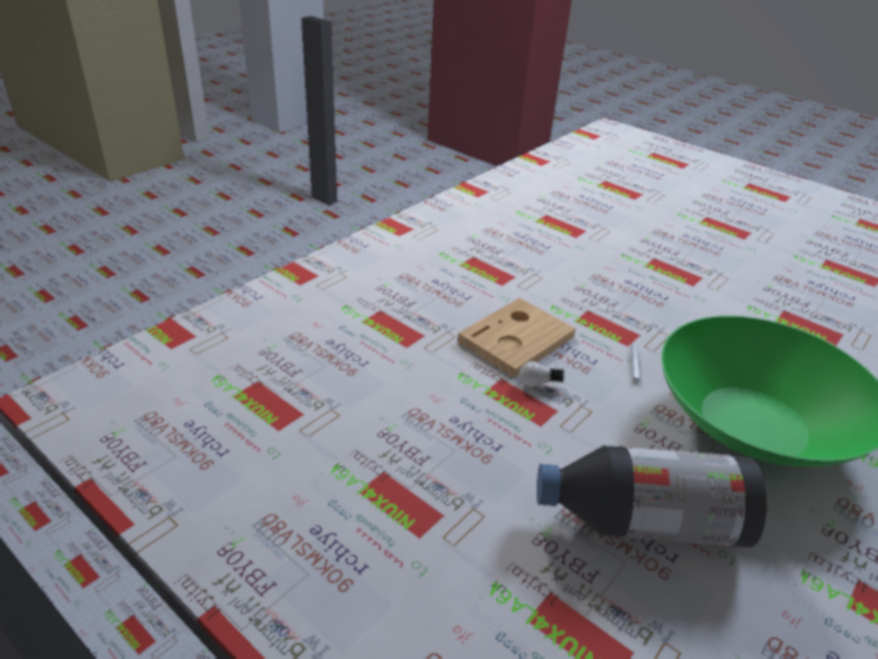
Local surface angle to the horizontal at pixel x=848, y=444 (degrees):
44
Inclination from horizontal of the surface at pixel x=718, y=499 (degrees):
41
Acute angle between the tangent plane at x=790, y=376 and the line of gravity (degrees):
49
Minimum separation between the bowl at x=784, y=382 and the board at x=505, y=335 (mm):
102
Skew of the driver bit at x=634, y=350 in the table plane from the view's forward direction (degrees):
8
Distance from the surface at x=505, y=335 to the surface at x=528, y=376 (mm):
71
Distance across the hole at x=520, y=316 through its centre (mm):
20
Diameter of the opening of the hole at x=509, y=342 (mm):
25
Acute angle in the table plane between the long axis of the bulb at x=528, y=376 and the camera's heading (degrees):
88
